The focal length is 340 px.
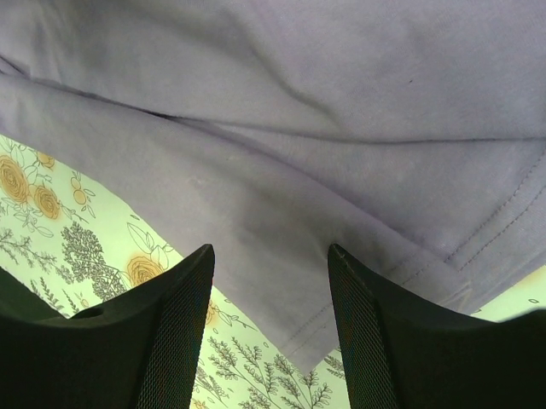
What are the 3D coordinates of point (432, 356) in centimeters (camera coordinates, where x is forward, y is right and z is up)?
(5.2, 2.5, -2.3)

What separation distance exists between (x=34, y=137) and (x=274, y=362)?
20.5cm

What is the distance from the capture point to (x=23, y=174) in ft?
0.85

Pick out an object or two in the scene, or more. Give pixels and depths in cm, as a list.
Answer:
- shirt (316, 333): 18.4 cm

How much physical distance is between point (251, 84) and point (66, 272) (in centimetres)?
23.7

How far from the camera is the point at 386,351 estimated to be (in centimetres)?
7.2

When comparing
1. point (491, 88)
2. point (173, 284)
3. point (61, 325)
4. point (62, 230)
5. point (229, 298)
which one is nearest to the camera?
point (61, 325)

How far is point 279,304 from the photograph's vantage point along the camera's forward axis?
18.9 cm

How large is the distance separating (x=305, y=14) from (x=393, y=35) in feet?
0.11

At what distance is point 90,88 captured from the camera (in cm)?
18.7

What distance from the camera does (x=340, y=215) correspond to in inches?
5.87

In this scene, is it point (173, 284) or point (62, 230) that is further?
point (62, 230)

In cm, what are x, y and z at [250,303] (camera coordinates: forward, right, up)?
(19.9, -1.4, -5.7)

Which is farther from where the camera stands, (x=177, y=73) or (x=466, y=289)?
(x=177, y=73)

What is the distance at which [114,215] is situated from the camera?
0.23m

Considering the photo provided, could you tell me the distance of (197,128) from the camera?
17.0 cm

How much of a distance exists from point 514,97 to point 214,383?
0.801 ft

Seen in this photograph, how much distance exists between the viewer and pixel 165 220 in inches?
7.90
